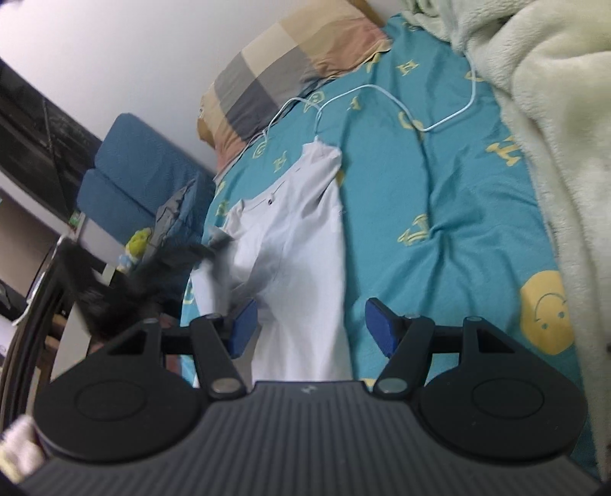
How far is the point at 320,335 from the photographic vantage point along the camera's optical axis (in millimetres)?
260

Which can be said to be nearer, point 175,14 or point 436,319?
point 436,319

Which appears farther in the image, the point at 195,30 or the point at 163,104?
the point at 163,104

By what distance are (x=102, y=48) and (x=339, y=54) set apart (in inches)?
41.49

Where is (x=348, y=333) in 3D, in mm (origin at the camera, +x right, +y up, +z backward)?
(35, -90, -254)

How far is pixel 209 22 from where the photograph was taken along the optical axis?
814mm

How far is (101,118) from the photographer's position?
1030mm

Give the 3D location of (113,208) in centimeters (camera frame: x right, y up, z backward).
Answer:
(-104.0, 15.2, -123.6)

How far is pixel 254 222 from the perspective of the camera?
53.2cm

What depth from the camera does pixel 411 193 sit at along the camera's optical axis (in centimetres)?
31.1

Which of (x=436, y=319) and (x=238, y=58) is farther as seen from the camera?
(x=238, y=58)

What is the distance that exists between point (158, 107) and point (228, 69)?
44.0 centimetres

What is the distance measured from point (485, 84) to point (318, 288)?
35.2 centimetres

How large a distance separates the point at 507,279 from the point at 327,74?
0.719 metres

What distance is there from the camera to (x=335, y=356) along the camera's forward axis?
9.19 inches

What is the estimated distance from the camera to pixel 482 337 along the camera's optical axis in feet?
0.251

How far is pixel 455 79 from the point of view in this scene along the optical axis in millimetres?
354

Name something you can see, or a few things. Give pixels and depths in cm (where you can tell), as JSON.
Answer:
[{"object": "fuzzy pale blanket", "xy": [554, 115]}, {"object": "checked pillow", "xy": [290, 73], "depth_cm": 75.6}, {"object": "teal bed sheet", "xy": [439, 198], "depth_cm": 28.6}]
